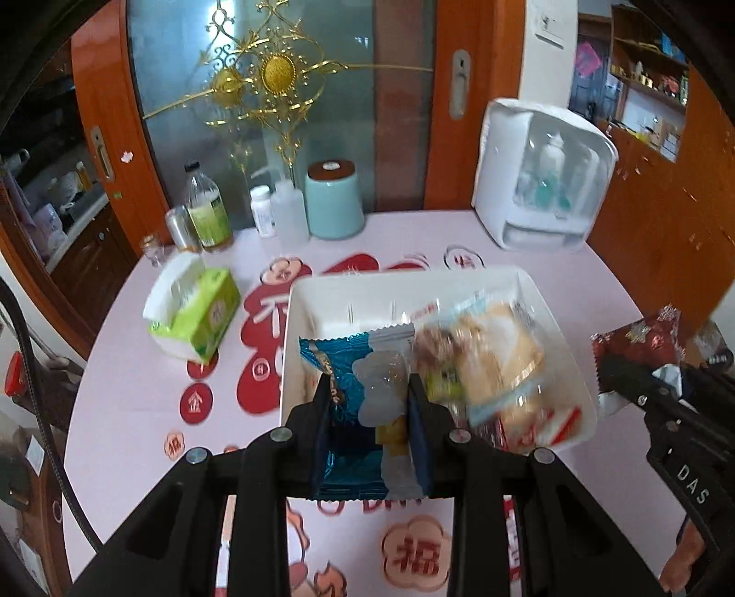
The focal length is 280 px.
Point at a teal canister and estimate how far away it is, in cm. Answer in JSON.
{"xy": [335, 214], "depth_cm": 49.2}
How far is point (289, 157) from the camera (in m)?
0.503
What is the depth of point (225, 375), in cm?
34.6
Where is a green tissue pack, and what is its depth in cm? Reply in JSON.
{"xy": [192, 336], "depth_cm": 31.5}
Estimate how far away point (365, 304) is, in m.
0.377
